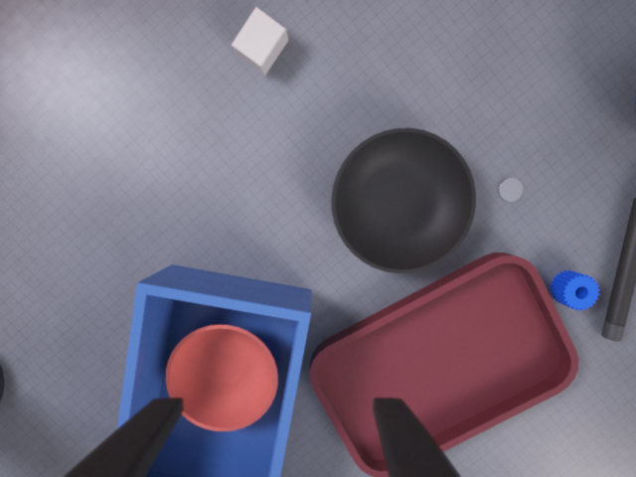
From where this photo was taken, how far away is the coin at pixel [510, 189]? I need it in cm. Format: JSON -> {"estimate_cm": 33.2}
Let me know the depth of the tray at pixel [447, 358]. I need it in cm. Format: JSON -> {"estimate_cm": 34.7}
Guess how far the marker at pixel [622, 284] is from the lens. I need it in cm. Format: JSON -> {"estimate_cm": 33.2}
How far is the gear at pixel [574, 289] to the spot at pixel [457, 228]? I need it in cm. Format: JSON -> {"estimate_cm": 10.7}
